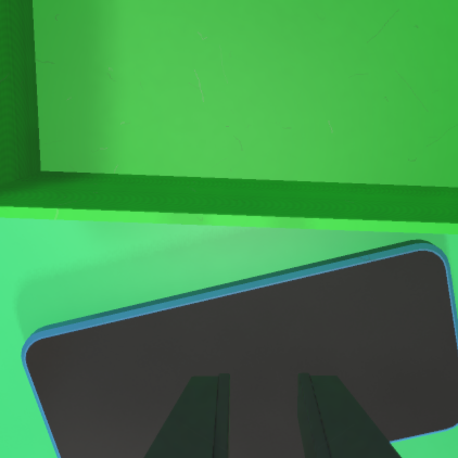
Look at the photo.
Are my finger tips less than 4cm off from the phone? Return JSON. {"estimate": false}
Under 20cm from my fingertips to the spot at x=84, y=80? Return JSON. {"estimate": true}
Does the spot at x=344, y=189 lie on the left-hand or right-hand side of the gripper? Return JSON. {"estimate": "right"}
